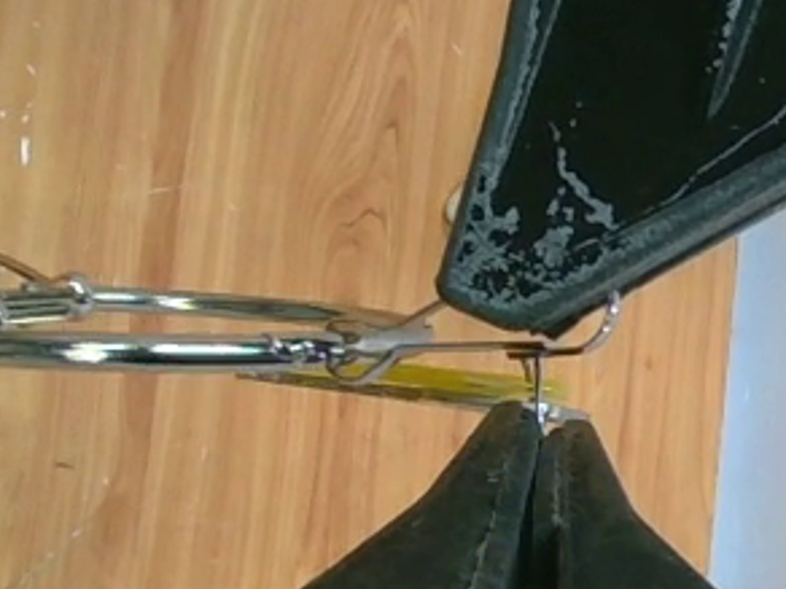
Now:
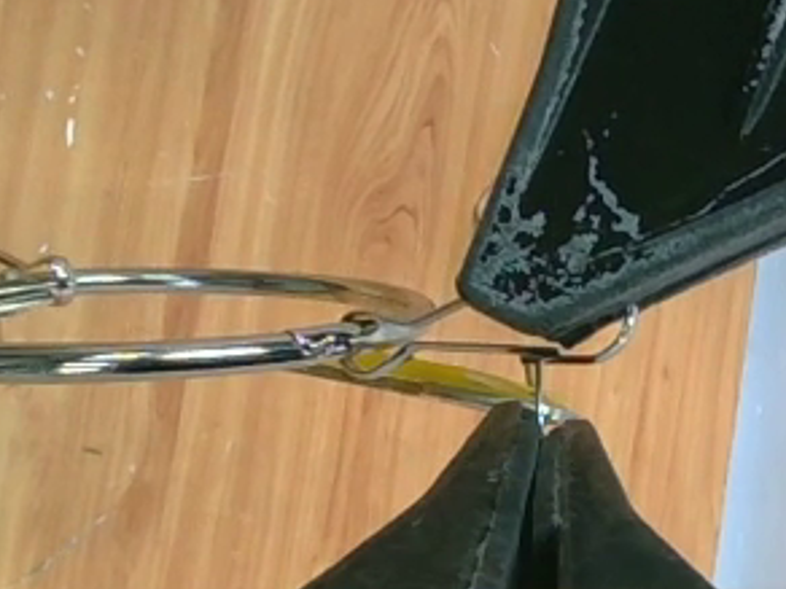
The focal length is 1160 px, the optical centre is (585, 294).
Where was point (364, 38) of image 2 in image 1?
[321, 44]
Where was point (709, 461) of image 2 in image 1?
[698, 449]
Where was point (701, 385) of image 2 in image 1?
[685, 374]
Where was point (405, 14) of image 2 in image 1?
[362, 18]
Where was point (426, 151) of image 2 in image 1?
[391, 153]
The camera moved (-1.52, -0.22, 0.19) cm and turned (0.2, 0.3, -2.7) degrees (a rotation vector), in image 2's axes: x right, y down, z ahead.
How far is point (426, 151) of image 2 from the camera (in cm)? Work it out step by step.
Same point in image 1: (391, 153)
Lens distortion: small
Corrected for the turn = (391, 153) rotated by (-0.2, -0.3, 2.7) degrees = (392, 148)
Shift in x = 392 − 426 = -34 px
Pixels from centre = 392 − 585 = -193 px
Depth = (focal length × move right − pixels from centre × move ahead) / shift = (1160 × (-1.52) − (-193) × 0.19) / (-34) = (-1763.2 − (-36.67)) / (-34) = -1726.53 / (-34) = 50.8 cm
